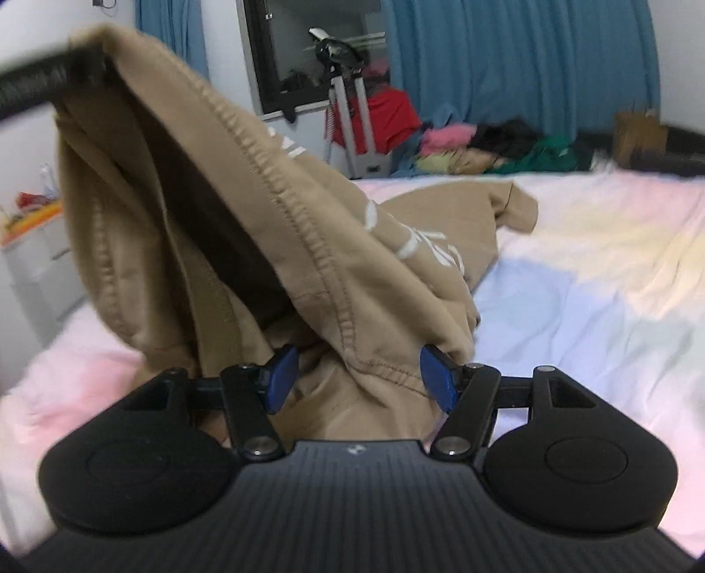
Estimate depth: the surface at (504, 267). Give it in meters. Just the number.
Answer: 0.32
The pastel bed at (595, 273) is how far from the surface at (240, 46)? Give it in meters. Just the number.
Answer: 1.96
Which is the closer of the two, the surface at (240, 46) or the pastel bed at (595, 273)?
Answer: pastel bed at (595, 273)
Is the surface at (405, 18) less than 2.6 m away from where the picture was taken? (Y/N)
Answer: Y.
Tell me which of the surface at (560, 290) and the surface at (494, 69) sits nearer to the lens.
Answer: surface at (560, 290)
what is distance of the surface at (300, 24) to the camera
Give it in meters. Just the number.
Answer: 1.43
